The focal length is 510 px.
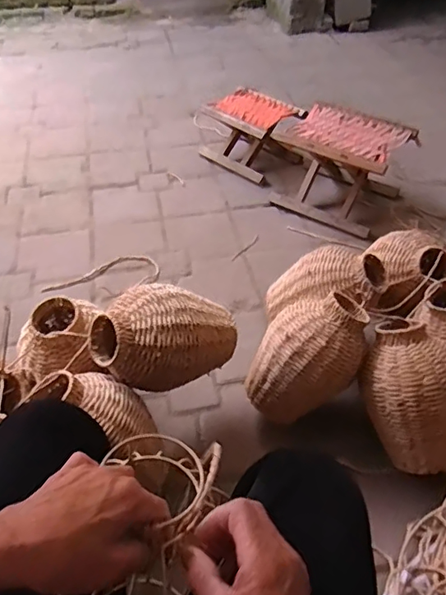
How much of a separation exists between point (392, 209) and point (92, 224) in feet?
2.992

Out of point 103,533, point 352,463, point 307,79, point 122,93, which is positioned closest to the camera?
point 103,533

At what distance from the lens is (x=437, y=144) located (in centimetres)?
177.3

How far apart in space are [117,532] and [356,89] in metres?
2.332

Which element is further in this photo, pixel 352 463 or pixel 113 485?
pixel 352 463

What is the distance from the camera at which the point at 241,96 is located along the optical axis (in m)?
1.709

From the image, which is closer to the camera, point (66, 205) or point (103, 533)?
point (103, 533)

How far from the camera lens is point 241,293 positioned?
1300 millimetres

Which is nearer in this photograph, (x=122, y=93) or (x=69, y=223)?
(x=69, y=223)

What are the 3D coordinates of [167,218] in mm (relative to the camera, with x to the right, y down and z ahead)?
(-168, -239, 1532)

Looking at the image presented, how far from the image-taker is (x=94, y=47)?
2.584 metres

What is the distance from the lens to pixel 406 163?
6.039ft

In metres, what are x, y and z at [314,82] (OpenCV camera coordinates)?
(0.426, -1.002, 2.359)

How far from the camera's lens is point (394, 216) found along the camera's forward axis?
155.8 cm

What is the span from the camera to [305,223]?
1499mm

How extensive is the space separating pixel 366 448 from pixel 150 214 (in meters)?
0.920

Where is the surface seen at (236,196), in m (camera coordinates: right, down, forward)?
(0.042, -0.324, 1.623)

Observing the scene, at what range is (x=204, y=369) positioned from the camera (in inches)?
35.10

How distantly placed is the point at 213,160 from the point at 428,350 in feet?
3.626

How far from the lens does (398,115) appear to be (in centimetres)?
209.7

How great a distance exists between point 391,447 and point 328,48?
7.326 ft

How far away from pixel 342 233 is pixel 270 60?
143.2cm

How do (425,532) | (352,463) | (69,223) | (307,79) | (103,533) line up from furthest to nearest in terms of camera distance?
(307,79)
(69,223)
(352,463)
(425,532)
(103,533)
